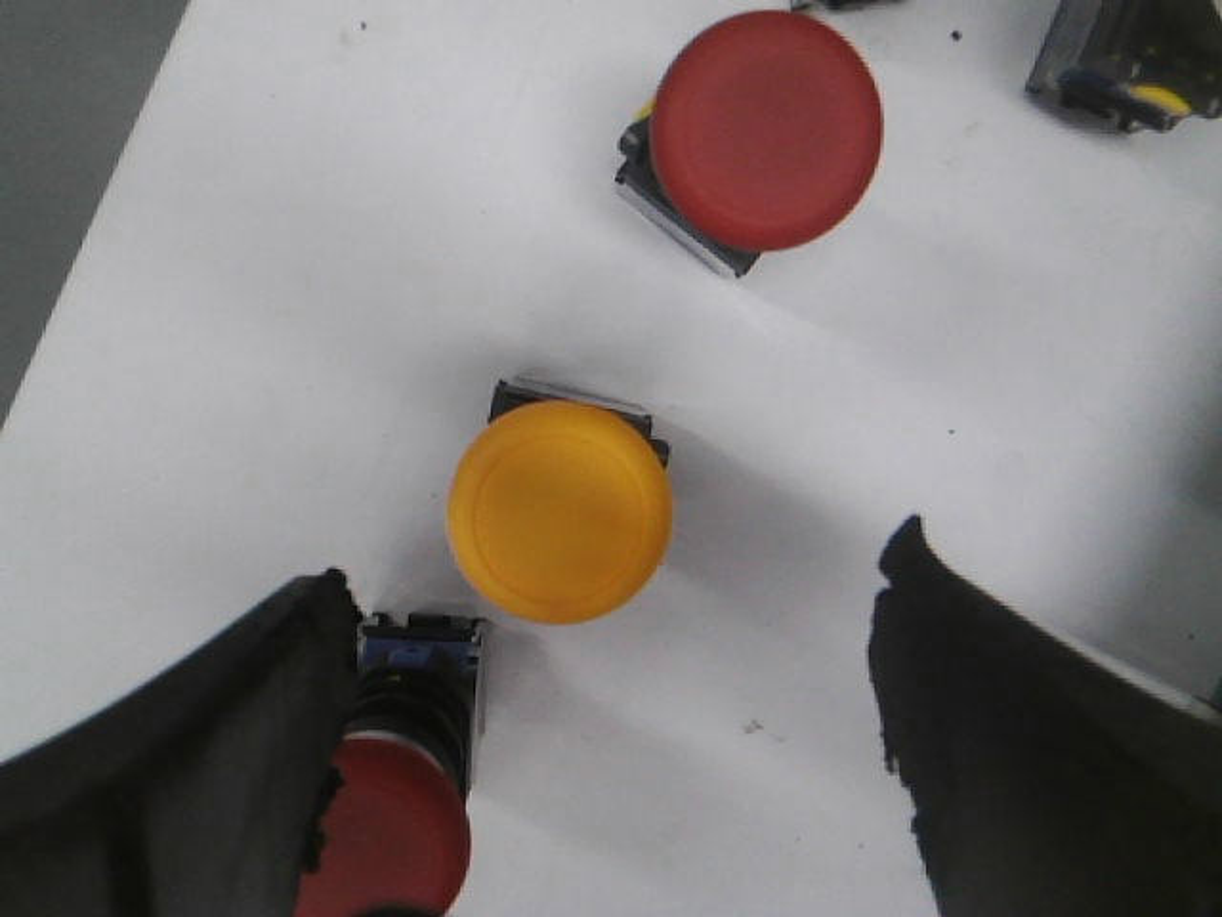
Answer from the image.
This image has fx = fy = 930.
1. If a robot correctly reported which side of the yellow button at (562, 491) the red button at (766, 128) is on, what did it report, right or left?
right
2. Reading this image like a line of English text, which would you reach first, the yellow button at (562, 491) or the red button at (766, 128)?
the yellow button
